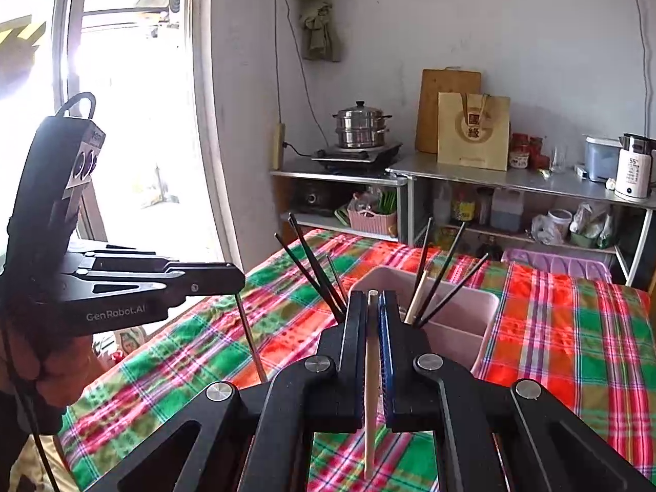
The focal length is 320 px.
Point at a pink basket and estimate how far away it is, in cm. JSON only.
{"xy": [366, 221], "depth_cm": 142.3}
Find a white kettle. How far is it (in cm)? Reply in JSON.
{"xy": [634, 184], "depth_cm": 83.8}
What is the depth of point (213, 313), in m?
0.491
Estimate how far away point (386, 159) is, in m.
1.477
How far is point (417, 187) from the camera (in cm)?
135.2
